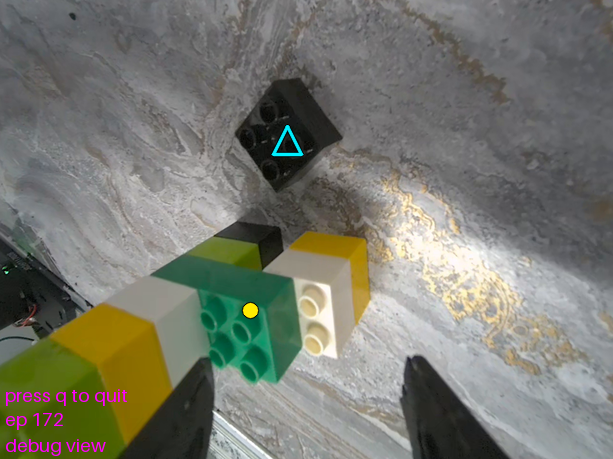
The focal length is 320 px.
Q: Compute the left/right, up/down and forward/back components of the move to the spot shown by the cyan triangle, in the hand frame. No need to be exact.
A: left by 11 millimetres, up by 48 millimetres, forward by 60 millimetres
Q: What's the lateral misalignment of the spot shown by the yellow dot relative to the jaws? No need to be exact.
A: left by 23 millimetres
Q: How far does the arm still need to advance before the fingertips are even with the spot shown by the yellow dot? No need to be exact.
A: roughly 20 millimetres
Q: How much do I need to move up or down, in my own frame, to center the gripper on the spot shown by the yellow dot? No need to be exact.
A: up by 4 millimetres
